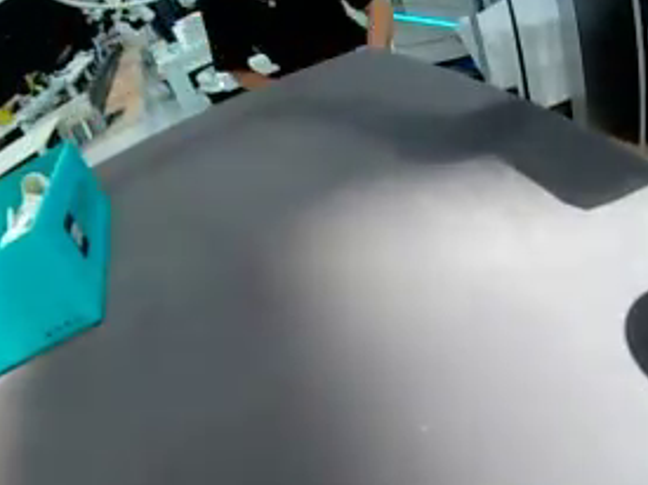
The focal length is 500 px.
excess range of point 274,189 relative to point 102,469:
304 mm
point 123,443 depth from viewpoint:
360 mm
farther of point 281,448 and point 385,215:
point 385,215
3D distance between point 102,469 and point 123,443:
29 mm
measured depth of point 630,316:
330 mm
